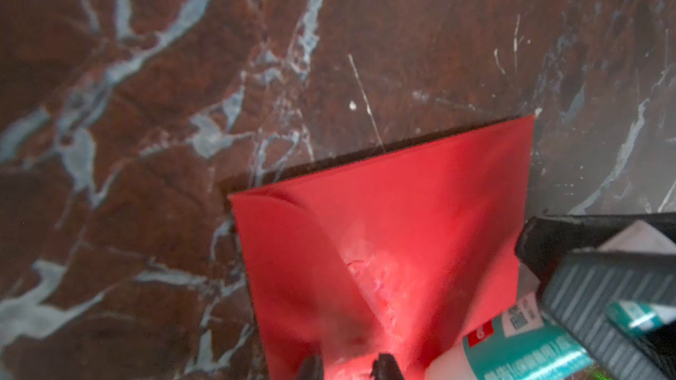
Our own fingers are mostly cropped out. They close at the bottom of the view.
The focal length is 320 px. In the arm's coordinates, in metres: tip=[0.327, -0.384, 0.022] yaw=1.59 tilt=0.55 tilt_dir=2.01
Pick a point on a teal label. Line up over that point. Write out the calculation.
Teal label: at (508, 368)
Going straight down, the gripper lands at: (339, 357)
Offset right in the picture ≈ 0.045 m
Offset up in the picture ≈ -0.002 m
Picture right, in the arm's axes = (cos(yaw), sin(yaw)) = (cos(1.59), sin(1.59)) = (-0.019, 1.000)
Picture up, in the arm's axes = (-sin(yaw), cos(yaw)) = (-1.000, -0.019)
Move = offset right * picture right + offset up * picture up = 0.045 * (-0.019, 1.000) + (-0.002) * (-1.000, -0.019) = (0.001, 0.045) m
Goal = tip + move = (0.327, -0.384) + (0.001, 0.045) = (0.328, -0.339) m
Length of the move = sqrt(0.001^2 + 0.045^2) = 0.045 m
Already lined up (within 0.02 m)? 0.045 >= 0.02, so no
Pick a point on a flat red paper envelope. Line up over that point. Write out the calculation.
Flat red paper envelope: at (413, 211)
Going straight down, the gripper lands at: (339, 357)
Offset right in the picture ≈ 0.027 m
Offset up in the picture ≈ 0.040 m
Picture right, in the arm's axes = (cos(yaw), sin(yaw)) = (cos(1.59), sin(1.59)) = (-0.019, 1.000)
Picture up, in the arm's axes = (-sin(yaw), cos(yaw)) = (-1.000, -0.019)
Move = offset right * picture right + offset up * picture up = 0.027 * (-0.019, 1.000) + 0.040 * (-1.000, -0.019) = (-0.041, 0.026) m
Goal = tip + move = (0.327, -0.384) + (-0.041, 0.026) = (0.286, -0.358) m
Length of the move = sqrt((-0.041)^2 + 0.026^2) = 0.049 m
Already lined up (within 0.02 m)? 0.049 >= 0.02, so no
